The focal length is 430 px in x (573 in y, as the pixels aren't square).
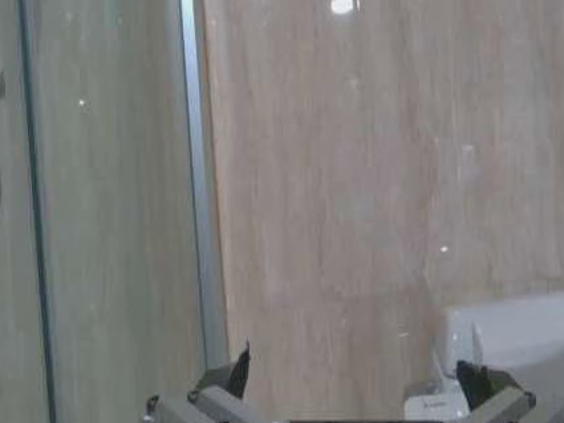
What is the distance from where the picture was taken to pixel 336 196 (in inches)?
27.92

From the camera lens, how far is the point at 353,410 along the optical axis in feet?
2.188

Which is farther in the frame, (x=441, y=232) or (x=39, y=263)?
(x=441, y=232)

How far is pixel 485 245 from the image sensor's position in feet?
2.135

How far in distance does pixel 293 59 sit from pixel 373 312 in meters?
0.349

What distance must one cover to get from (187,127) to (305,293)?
0.949ft

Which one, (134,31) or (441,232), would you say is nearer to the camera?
(441,232)

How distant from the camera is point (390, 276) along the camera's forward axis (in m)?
0.677

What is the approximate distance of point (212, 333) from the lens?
2.346 feet

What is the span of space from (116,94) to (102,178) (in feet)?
0.374

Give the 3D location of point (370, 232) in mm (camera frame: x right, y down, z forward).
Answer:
(146, 26, 691)

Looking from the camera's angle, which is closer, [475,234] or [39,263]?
[39,263]

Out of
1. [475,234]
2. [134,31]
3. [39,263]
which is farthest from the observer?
[134,31]

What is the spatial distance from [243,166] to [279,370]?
263 mm

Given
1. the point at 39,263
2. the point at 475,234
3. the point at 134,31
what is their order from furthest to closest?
the point at 134,31 > the point at 475,234 > the point at 39,263

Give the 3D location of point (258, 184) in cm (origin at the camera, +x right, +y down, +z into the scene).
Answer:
(-3.8, -3.3, 73.8)

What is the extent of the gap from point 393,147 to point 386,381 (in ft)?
0.937

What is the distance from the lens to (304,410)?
691mm

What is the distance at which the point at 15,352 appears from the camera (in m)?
0.854

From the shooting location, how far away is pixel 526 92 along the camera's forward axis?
66.1cm

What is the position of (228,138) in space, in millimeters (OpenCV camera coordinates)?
(-88, -92, 755)

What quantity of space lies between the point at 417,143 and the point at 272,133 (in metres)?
0.243

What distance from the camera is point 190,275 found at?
722 mm
